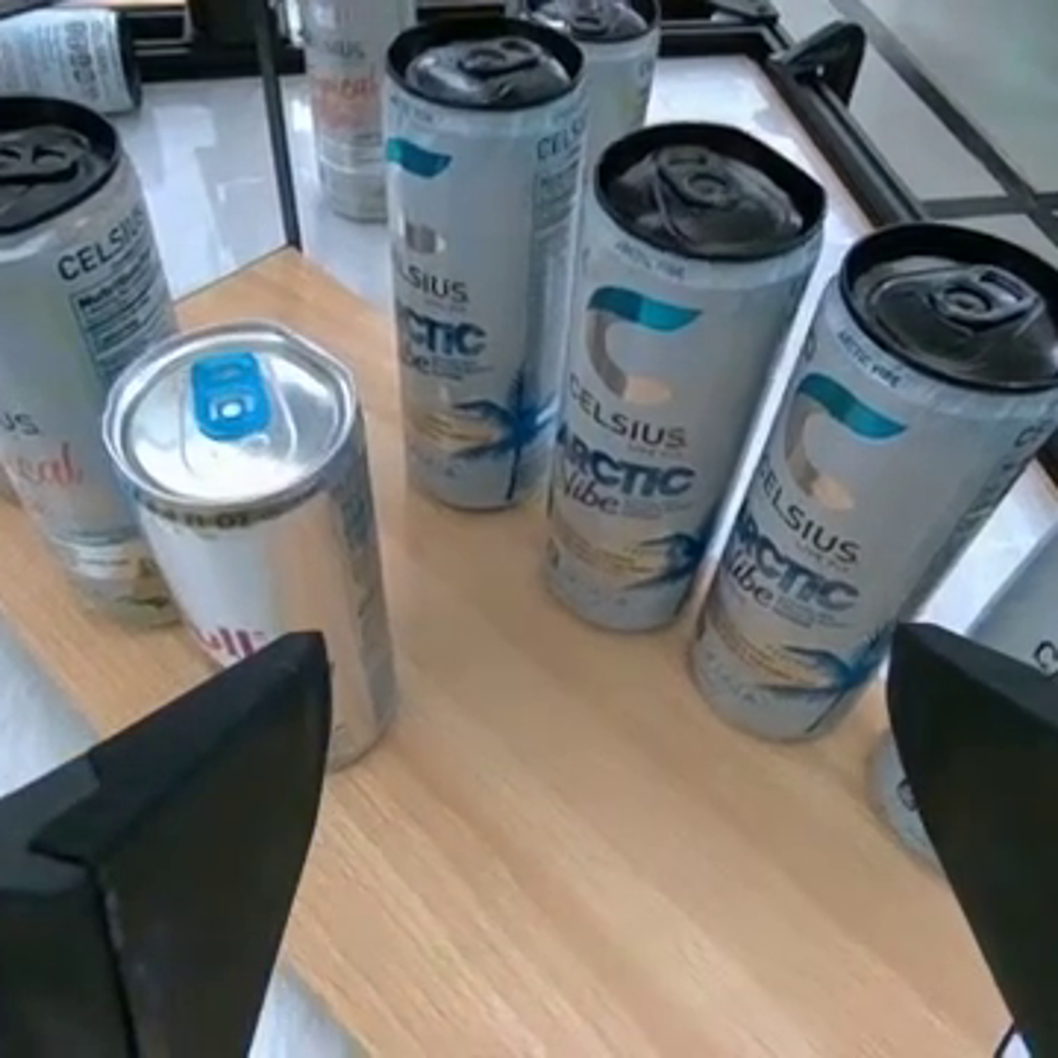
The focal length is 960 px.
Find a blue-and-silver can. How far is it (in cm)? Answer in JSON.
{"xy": [703, 221], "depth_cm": 21.3}
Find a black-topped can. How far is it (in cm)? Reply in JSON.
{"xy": [4, 180], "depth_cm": 20.8}
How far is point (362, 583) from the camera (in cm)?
22.9
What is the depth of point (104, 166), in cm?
21.4
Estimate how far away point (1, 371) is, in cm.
22.3
